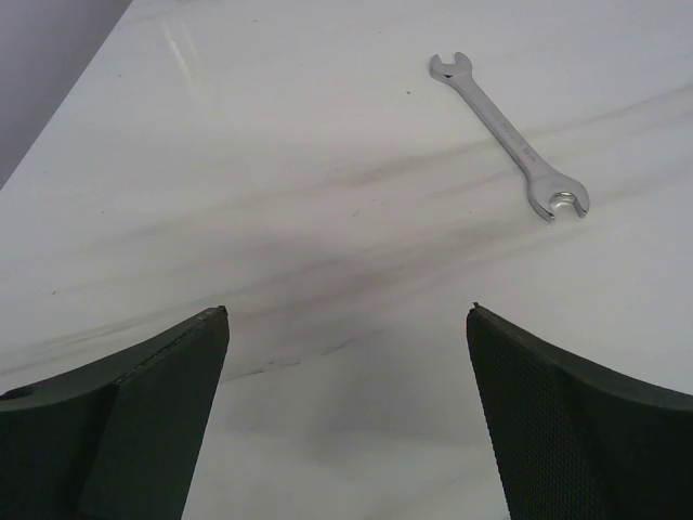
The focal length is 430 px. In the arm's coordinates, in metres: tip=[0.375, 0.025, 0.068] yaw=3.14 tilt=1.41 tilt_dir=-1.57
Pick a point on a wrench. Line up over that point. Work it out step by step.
Wrench: at (549, 186)
Spot straight below the gripper: (336, 365)
Offset right in the picture ≈ 0.124 m
Offset up in the picture ≈ 0.102 m
Picture right, in the arm's axes = (cos(yaw), sin(yaw)) = (cos(3.14), sin(3.14)) = (-1.000, 0.002)
Picture up, in the arm's axes = (-sin(yaw), cos(yaw)) = (-0.002, -1.000)
Move = offset right × picture right + offset up × picture up = 0.124 × (-1.000, 0.002) + 0.102 × (-0.002, -1.000) = (-0.124, -0.102) m
Target = tip + move = (0.375, 0.025) + (-0.124, -0.102) = (0.251, -0.077) m
Length of the move = √((-0.124)² + (-0.102)²) = 0.161 m
Lined up before the move (within 0.02 m)? 0.161 ≥ 0.02, so no
